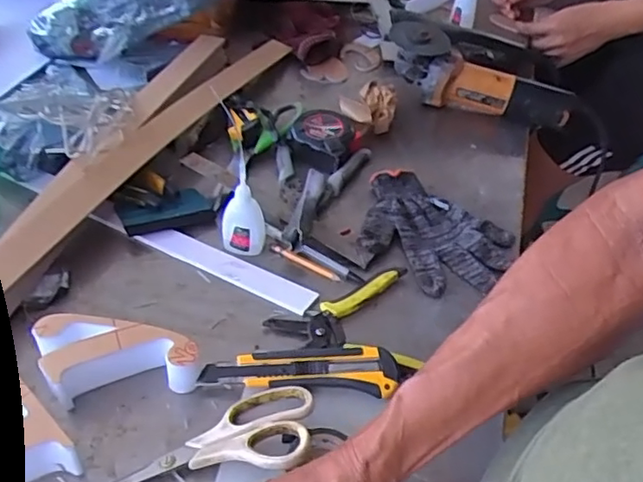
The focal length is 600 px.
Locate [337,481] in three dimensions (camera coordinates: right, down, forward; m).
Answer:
(0.009, 0.142, 0.353)

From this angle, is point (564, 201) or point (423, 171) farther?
point (564, 201)

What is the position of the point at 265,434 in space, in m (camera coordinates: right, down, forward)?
(-0.043, 0.149, 0.463)

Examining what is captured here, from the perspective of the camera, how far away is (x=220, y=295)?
0.60 meters

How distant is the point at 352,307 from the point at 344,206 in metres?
0.16

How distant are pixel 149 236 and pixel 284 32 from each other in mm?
508

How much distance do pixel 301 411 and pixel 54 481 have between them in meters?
0.19

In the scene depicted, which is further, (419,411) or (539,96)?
(539,96)

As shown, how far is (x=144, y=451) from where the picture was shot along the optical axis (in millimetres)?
470

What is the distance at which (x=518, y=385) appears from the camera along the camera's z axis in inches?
14.67

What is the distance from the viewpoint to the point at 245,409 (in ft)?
1.62

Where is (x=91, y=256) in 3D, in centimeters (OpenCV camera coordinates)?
(-24.0, 1.7, 62.6)

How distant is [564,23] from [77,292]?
88.3 cm

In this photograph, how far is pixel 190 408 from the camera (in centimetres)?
50.2

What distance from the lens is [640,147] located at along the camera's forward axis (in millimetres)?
1170

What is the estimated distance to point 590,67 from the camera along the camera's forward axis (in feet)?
3.46

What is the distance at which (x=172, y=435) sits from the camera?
48.4 cm

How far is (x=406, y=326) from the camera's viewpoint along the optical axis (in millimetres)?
582

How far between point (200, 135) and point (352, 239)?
26.3 centimetres

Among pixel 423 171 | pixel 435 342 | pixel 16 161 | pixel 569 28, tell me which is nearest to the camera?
pixel 435 342

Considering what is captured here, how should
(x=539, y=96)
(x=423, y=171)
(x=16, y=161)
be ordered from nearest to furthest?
(x=16, y=161)
(x=423, y=171)
(x=539, y=96)

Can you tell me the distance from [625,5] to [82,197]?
34.70 inches

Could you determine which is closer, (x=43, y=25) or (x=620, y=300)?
(x=620, y=300)
